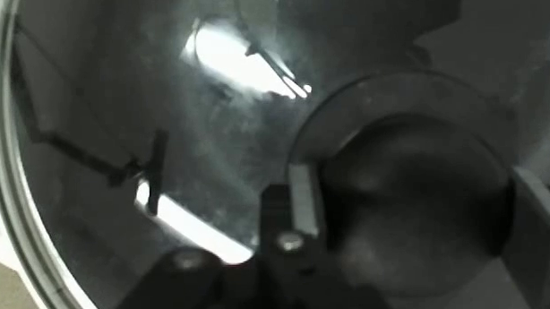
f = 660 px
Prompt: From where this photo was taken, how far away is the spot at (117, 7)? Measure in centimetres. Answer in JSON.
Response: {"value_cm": 21.7}

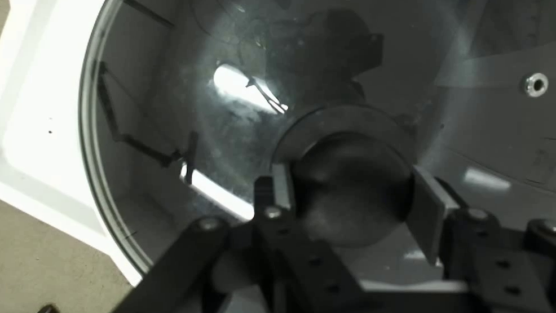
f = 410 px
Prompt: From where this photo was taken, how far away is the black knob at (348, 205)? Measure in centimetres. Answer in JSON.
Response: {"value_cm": 15.4}

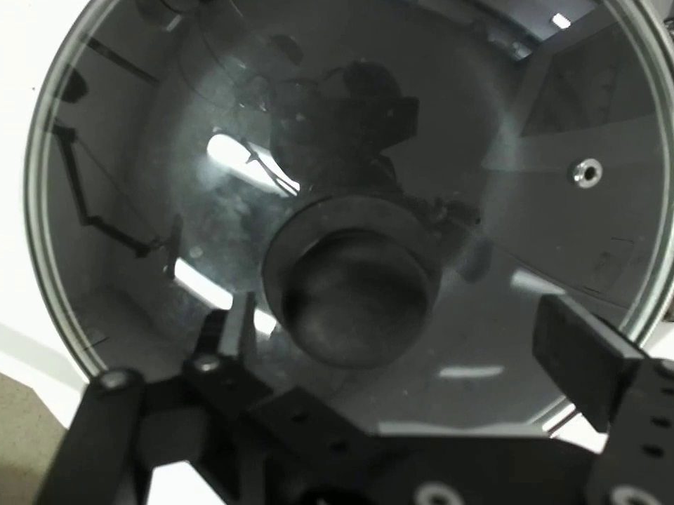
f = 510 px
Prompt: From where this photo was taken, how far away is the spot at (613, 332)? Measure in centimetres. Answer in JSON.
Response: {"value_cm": 13.9}

